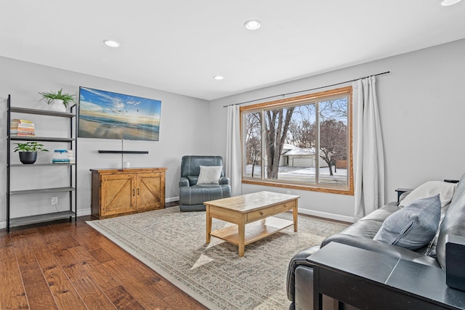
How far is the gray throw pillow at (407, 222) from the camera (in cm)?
130.1
